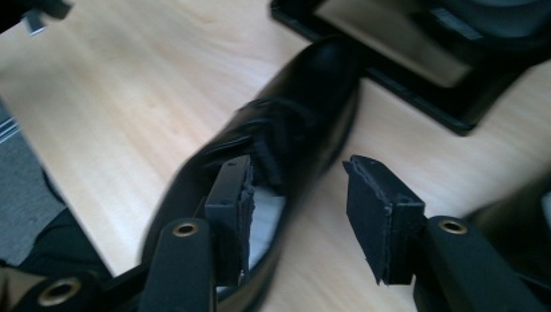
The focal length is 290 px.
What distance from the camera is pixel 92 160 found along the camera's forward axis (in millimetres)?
307

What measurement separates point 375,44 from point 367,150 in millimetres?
129

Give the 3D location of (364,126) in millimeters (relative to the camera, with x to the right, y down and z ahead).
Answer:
(88, -29, 287)

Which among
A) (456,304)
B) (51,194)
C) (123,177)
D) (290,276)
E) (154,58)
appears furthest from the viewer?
(51,194)

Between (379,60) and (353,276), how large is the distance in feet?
0.71

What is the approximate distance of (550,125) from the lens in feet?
0.87

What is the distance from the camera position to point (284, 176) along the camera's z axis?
0.596 ft

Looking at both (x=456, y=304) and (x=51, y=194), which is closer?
(x=456, y=304)

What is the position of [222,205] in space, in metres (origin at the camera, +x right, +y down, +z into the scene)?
(-0.013, 0.012, 0.072)

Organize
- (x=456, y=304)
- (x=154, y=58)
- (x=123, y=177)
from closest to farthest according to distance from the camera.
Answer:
1. (x=456, y=304)
2. (x=123, y=177)
3. (x=154, y=58)

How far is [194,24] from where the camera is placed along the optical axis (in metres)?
0.38

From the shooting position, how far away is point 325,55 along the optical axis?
25.9cm

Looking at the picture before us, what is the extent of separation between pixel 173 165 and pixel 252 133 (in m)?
0.14

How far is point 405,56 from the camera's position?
0.31 meters

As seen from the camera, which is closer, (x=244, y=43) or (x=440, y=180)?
(x=440, y=180)

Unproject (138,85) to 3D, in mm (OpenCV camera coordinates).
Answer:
(-162, -84, 343)

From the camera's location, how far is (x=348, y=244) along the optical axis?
0.24 meters

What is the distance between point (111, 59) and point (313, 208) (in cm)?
31.3

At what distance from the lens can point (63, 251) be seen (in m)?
0.34

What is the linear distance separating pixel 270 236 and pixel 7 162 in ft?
4.54

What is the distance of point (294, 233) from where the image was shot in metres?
0.25

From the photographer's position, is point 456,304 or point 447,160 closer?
point 456,304

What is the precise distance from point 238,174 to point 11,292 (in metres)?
0.32
